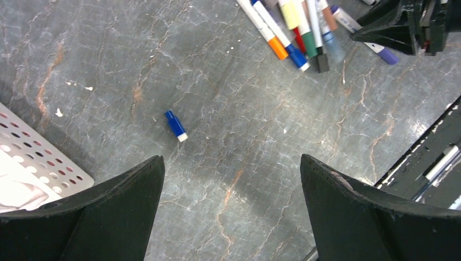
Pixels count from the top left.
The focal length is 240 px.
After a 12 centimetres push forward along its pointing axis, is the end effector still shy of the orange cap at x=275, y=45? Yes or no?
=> Yes.
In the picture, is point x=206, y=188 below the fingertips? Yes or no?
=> Yes.
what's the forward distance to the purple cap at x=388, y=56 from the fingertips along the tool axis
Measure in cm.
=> 20.9
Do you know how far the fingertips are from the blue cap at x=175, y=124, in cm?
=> 16.4
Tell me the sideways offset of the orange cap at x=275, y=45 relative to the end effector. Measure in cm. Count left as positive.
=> -5.8
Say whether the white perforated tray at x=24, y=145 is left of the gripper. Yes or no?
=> Yes.
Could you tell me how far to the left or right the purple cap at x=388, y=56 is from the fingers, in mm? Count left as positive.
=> -222
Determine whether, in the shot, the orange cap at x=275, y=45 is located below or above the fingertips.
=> Above.
